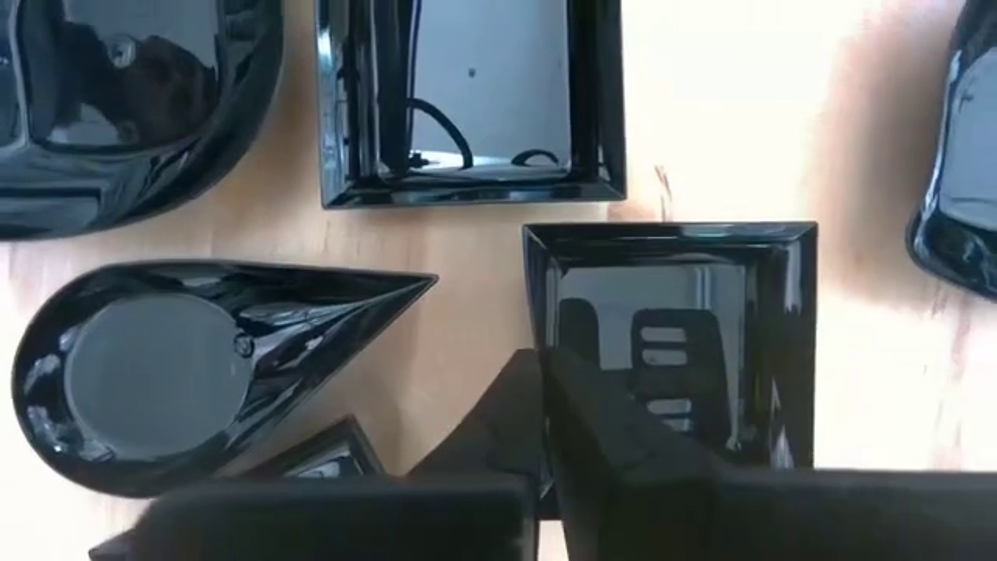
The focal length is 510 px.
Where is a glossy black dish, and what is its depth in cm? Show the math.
Location: (444, 134)
Edges: (320, 104), (622, 95)
Size in pixels = √((622 - 320)² + (104 - 95)²) = 302 px
Actual size ≈ 6.3 cm
Distance from the camera = focal length × actual size / size in pixels = 510 × 6.3 / 302 = 10.6 cm
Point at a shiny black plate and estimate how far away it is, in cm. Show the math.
Location: (178, 349)
Edges: (223, 262), (223, 465)
Size in pixels = 465 - 262 = 203 px
Actual size ≈ 4.4 cm
Distance from the camera = focal length × actual size / size in pixels = 510 × 4.4 / 203 = 11.1 cm
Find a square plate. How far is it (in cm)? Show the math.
Location: (676, 303)
Edges: (536, 345), (813, 345)
Size in pixels = 813 - 536 = 277 px
Actual size ≈ 5.8 cm
Distance from the camera = focal length × actual size / size in pixels = 510 × 5.8 / 277 = 10.7 cm
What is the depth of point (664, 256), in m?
0.107
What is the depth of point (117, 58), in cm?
9.0
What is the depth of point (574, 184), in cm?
10.9
